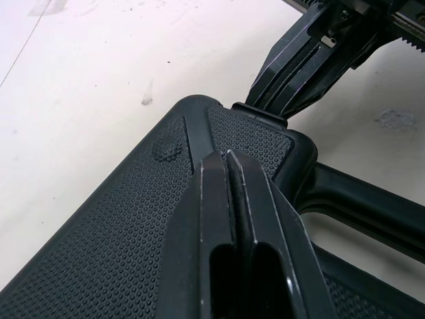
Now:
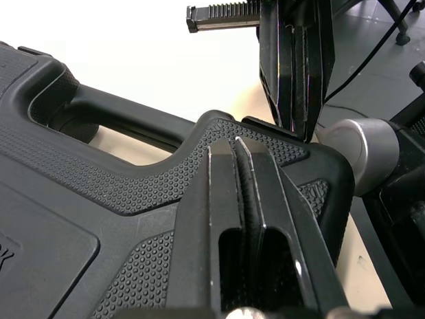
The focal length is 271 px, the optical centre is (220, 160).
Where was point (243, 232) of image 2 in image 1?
on the gripper
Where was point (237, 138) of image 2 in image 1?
on the gripper
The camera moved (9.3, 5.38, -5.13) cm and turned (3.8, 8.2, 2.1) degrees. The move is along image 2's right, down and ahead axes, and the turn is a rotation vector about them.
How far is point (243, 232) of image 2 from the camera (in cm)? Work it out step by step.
In image 1: it moves with the camera, so can't triangulate
Depth ≈ 6.0 cm
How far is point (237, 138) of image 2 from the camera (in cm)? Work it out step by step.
In image 1: it moves with the camera, so can't triangulate
Depth ≈ 10.1 cm
